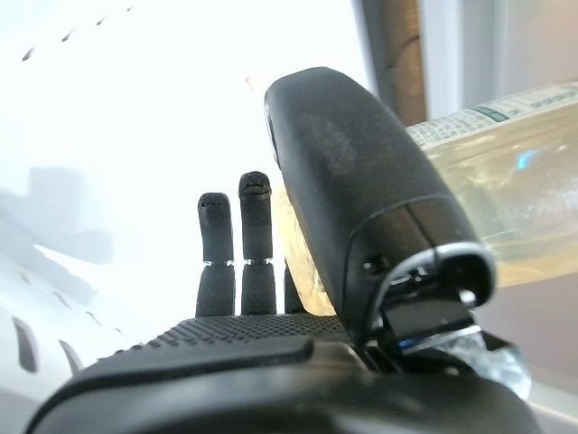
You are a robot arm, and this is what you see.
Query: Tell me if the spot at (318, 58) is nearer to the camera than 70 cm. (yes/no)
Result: Yes.
